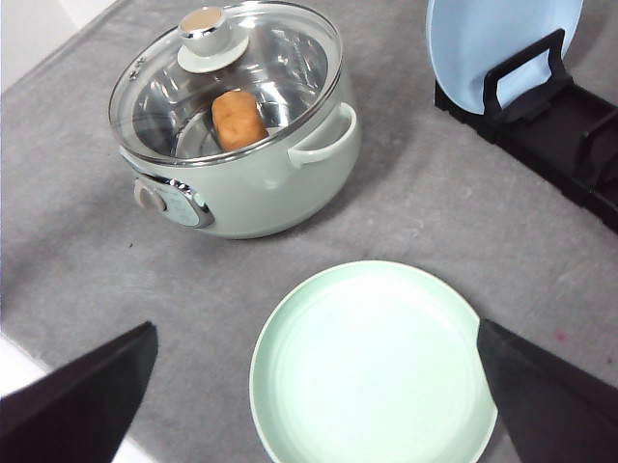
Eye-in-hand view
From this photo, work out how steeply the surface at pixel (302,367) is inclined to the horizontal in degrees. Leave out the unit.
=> 3
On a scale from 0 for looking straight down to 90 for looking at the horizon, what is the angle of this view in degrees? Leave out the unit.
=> 36
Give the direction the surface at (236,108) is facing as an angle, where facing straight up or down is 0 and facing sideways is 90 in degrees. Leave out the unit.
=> 9
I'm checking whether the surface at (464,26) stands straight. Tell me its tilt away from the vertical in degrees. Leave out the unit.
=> 17
